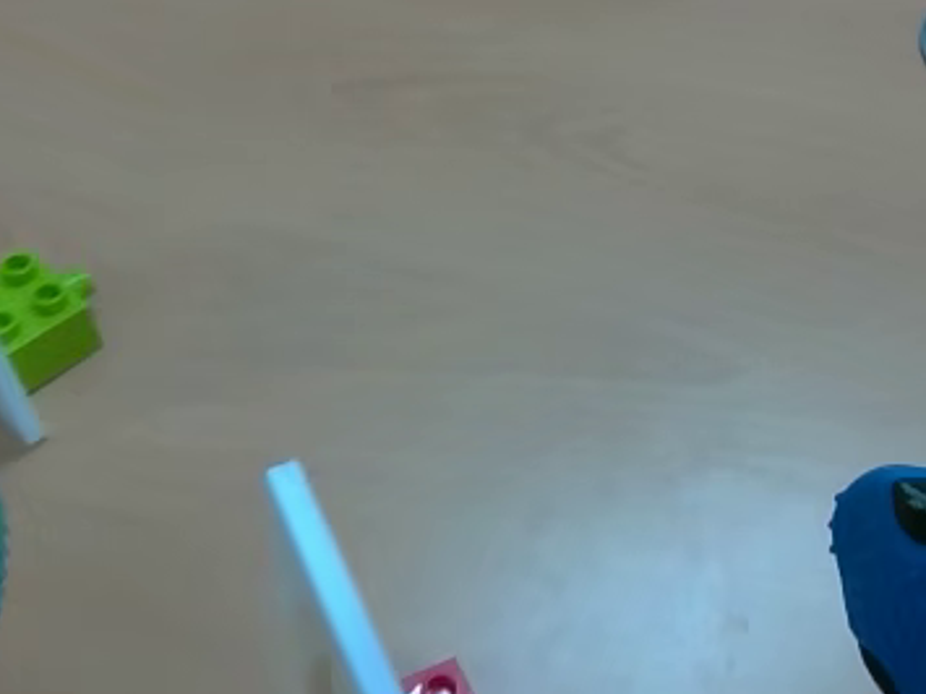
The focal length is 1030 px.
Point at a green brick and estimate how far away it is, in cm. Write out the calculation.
Pixel: (37, 311)
Edges: (10, 253), (75, 363)
Apparent size = sqrt((75 - 10)**2 + (363 - 253)**2) = 128 px
True size ~ 4.0 cm
Depth = focal length * true size / apparent size = 1030 * 4.0 / 128 = 32.2 cm
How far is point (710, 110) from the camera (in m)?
0.40
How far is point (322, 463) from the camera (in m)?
0.30
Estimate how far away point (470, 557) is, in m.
0.29
